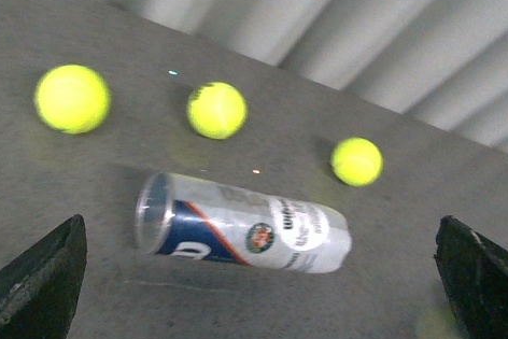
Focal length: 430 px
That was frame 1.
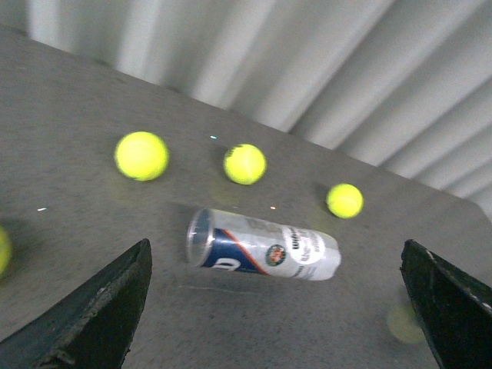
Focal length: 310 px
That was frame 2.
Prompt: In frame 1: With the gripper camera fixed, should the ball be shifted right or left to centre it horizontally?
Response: right

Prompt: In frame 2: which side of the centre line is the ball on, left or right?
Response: left

